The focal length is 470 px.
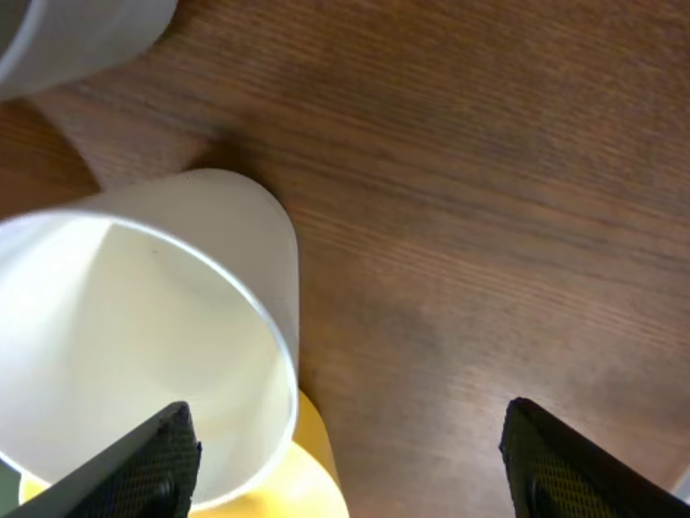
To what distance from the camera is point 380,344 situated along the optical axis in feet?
0.63

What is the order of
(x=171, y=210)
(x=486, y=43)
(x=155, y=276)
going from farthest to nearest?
1. (x=155, y=276)
2. (x=486, y=43)
3. (x=171, y=210)

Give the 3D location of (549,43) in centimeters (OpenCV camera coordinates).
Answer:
(6.5, -6.9, 14.7)

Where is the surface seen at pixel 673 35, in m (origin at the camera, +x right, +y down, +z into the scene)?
(0.104, -0.071, 0.144)

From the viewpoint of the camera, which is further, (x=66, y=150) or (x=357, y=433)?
(x=357, y=433)

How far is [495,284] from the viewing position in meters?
0.18

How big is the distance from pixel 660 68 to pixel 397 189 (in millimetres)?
93

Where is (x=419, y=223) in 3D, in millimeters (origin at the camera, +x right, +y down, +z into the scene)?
(27, -13, 171)

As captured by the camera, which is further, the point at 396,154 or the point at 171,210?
the point at 396,154

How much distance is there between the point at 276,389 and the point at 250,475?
0.02 meters

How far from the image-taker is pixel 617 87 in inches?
5.93

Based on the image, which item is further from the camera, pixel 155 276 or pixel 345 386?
pixel 345 386

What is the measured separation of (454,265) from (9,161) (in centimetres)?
16.6

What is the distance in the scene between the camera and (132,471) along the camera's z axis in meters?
0.07

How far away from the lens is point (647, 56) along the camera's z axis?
14.7cm

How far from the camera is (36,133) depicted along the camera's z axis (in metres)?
0.16

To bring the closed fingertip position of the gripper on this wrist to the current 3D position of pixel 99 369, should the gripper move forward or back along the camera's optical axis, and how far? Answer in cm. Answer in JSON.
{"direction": "forward", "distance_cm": 4.1}

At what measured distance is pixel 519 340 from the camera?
18.8cm

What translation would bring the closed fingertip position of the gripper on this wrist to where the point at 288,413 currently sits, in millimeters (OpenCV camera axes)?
(-13, 0, 7)

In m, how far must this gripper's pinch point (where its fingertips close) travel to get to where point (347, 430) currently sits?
0.12

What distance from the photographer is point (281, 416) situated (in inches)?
4.25

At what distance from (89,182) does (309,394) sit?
121 millimetres

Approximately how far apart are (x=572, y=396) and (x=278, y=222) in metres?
0.15

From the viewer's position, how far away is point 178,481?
0.09 metres

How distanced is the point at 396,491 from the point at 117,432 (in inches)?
5.66

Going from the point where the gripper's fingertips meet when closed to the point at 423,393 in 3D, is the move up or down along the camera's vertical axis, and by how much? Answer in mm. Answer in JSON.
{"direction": "down", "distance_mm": 24}

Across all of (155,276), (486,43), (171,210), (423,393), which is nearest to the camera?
(171,210)
